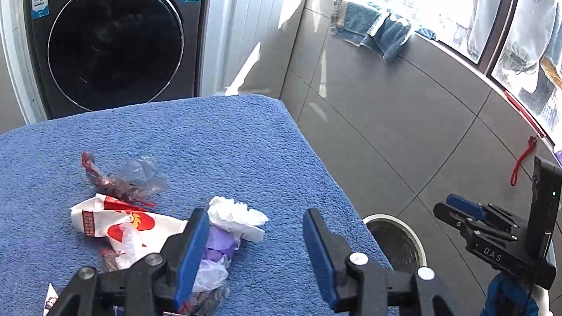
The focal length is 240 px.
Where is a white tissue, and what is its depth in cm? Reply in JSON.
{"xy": [232, 216], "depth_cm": 21.6}
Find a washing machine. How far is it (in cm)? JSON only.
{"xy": [116, 4], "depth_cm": 51.3}
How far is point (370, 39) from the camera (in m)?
0.590
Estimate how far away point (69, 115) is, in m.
0.671
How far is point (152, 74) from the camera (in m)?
0.736
